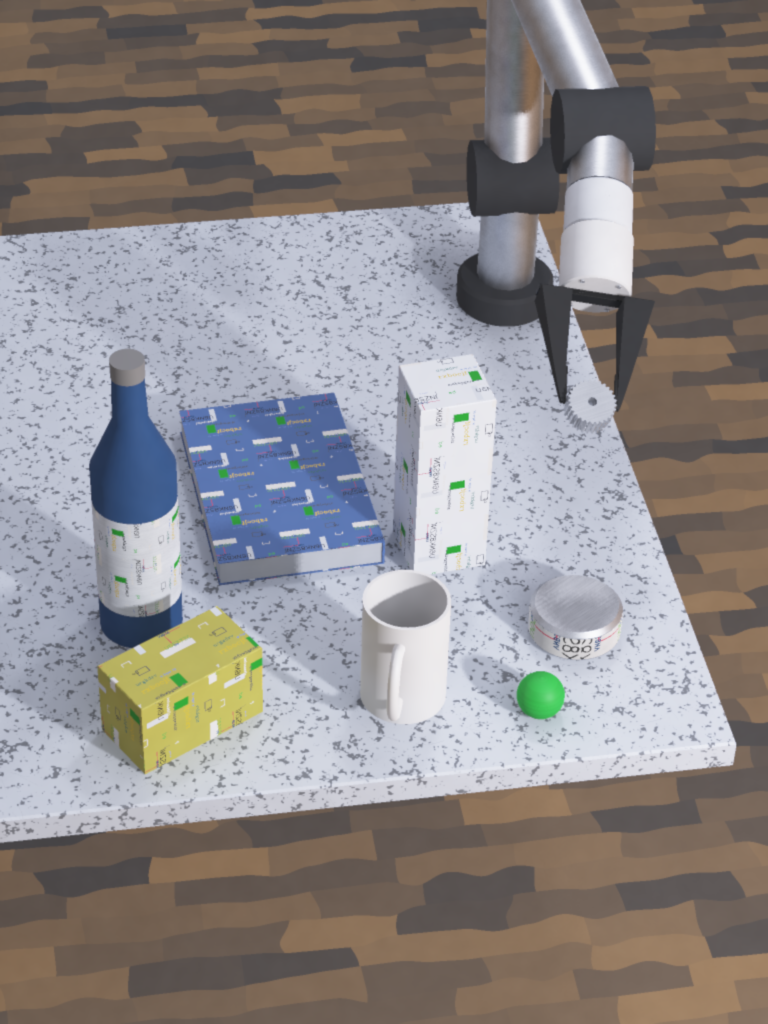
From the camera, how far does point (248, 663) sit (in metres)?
2.094

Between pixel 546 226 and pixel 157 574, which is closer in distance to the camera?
pixel 157 574

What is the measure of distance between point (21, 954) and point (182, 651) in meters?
0.954

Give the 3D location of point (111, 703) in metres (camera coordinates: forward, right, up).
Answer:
(2.081, -0.234, -0.164)

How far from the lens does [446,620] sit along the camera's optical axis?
208.7 centimetres

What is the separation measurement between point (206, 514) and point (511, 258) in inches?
18.75

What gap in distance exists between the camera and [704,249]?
407.0 centimetres

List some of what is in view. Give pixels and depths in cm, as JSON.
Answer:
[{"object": "gear", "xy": [589, 406], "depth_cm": 214.3}, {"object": "book", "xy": [280, 489], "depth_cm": 233.4}]

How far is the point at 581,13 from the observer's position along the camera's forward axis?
7.626ft

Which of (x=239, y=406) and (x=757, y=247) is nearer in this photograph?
(x=239, y=406)

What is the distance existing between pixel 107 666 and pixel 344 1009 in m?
0.928

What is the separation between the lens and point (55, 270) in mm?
2648

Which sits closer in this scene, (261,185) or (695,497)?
(695,497)

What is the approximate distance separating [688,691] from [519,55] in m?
0.684

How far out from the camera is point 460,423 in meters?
2.176

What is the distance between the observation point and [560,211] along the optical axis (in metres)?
4.146

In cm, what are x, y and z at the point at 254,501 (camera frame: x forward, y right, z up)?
(232.0, -12.4, 1.0)

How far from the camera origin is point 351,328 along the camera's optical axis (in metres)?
2.581
